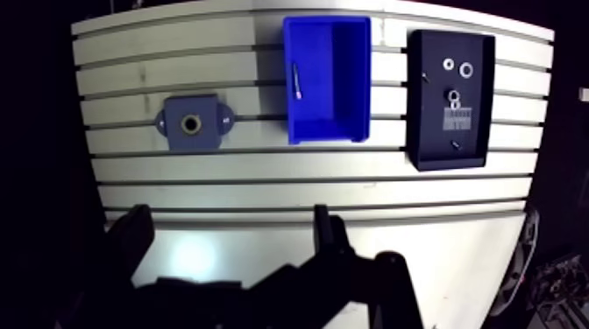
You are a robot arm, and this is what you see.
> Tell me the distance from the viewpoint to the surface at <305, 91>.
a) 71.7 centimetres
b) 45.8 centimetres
b
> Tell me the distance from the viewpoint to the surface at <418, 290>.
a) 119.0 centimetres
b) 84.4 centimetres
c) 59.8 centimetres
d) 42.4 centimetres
c
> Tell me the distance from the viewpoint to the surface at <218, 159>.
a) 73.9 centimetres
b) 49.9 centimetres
b
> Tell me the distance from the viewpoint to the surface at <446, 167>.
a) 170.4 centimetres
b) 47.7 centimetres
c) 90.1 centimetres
b
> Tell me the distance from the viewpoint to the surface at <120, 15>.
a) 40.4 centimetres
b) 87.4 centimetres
a
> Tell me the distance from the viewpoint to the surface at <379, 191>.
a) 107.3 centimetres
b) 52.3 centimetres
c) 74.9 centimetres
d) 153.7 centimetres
b
